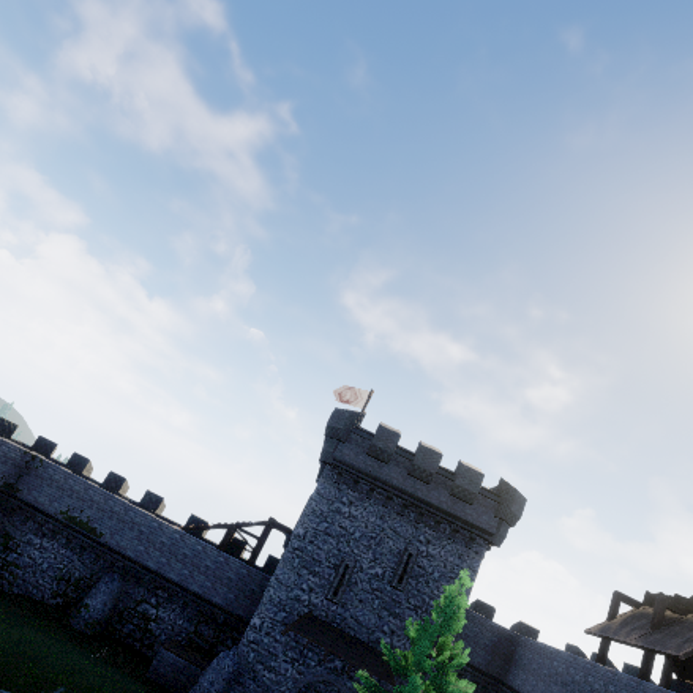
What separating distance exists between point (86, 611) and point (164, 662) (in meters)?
5.43

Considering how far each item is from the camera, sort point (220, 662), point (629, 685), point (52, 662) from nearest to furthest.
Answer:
point (629, 685), point (52, 662), point (220, 662)

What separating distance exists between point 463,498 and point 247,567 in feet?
43.2

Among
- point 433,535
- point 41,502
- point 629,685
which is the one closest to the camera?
point 629,685

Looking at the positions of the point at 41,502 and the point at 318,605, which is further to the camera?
the point at 41,502

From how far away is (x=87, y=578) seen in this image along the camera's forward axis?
28.2m

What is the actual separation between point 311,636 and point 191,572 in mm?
8406

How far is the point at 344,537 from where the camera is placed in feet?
88.3

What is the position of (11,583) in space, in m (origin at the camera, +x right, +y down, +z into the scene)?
(-19.42, 13.96, 27.72)

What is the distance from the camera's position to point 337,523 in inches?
1070

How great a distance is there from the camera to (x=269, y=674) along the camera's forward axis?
24027 mm

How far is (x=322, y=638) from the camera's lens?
80.3 ft

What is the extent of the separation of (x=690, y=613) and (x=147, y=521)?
89.2 feet

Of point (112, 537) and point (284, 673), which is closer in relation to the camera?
point (284, 673)

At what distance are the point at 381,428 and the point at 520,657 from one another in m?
14.0

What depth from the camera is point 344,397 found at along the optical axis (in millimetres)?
36737

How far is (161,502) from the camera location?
33722 millimetres

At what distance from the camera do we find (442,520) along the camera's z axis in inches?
1078

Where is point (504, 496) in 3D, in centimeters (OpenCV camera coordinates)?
(873, 860, 2789)

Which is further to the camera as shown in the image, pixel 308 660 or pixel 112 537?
pixel 112 537

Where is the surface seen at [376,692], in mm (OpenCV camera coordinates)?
(1078, 12695, 17565)

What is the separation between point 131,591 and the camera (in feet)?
92.2

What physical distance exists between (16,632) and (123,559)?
692 cm
